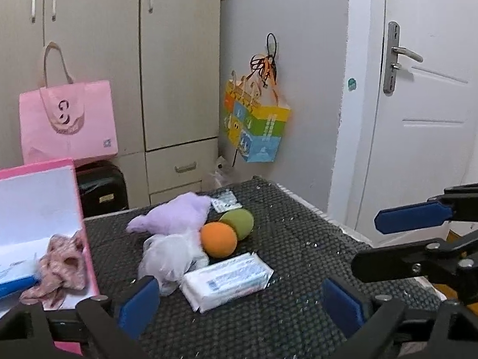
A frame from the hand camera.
Which of these is closer to the viewer: the floral cloth at (x=61, y=272) or the small sachet at (x=224, y=201)?
a) the small sachet
b) the floral cloth
b
Which is nearer in depth, the orange ball at (x=219, y=240) or the white door at (x=435, y=70)?
a) the white door
b) the orange ball
b
What depth does the camera see the black mat at (x=277, y=327) at?
a) 129.3 centimetres
b) 28.5 centimetres
c) 60.7 centimetres
d) 275.5 centimetres
b
So which is further, the colourful bag at (x=256, y=126) or the green egg sponge at (x=239, y=222)?
a) the green egg sponge
b) the colourful bag
b
